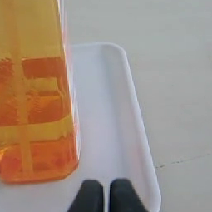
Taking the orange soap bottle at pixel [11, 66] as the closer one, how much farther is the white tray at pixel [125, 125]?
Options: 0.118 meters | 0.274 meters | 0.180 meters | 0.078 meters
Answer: 0.118 meters
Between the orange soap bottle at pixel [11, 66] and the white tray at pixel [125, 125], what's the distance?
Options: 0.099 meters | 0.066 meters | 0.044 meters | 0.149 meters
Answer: 0.149 meters
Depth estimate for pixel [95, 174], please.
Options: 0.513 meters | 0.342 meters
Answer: 0.342 meters
